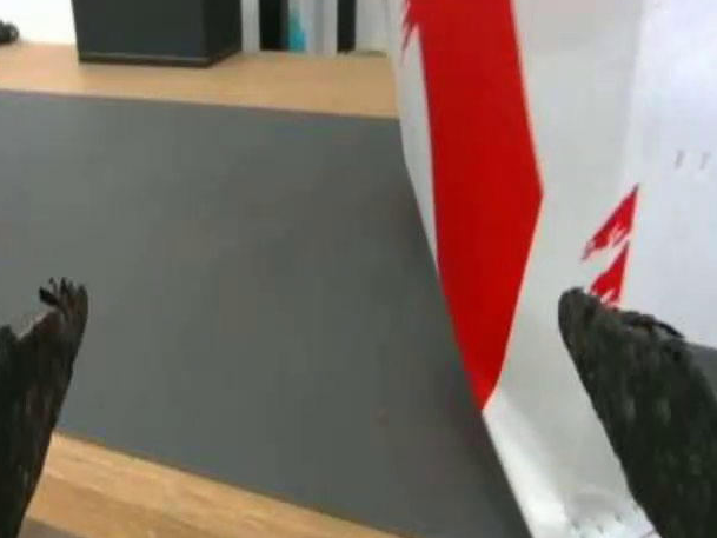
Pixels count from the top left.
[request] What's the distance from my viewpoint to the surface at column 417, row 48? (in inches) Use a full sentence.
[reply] The surface at column 417, row 48 is at a depth of 8.8 in.
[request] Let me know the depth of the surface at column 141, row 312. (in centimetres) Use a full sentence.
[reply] The camera sees the surface at column 141, row 312 at a depth of 29.2 cm.
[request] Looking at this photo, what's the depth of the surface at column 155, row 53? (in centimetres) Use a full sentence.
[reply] Measured from the camera, the surface at column 155, row 53 is 74.1 cm away.
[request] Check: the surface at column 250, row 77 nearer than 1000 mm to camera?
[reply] Yes
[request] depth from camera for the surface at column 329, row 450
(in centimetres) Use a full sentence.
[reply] The surface at column 329, row 450 appears at a camera distance of 22.8 cm.
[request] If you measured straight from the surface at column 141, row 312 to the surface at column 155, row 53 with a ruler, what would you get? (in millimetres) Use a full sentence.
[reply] Taking depth into account, the surface at column 141, row 312 and the surface at column 155, row 53 are 530 mm apart.
